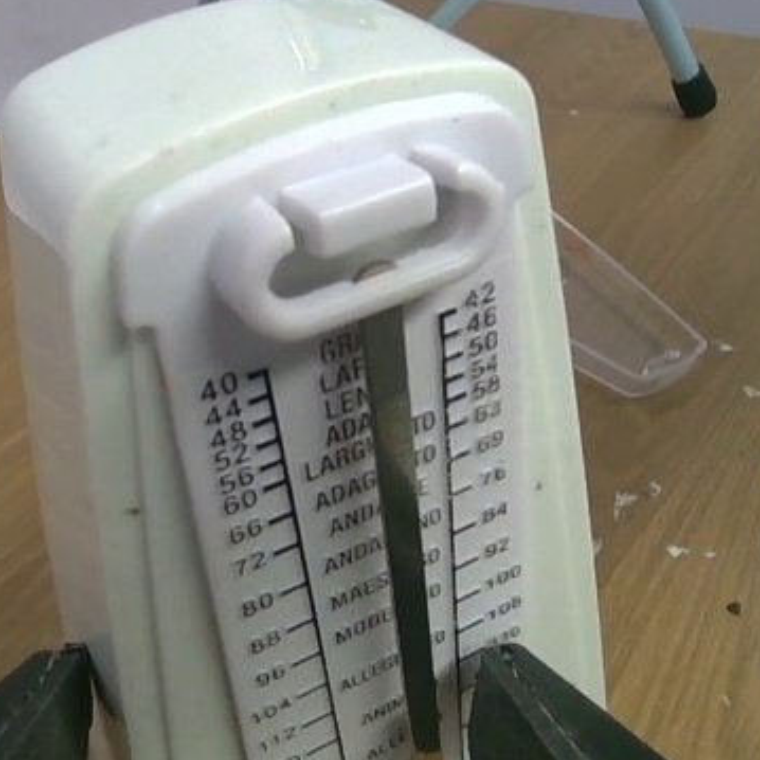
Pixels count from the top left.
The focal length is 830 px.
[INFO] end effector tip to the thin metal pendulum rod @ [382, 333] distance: 0.050 meters.
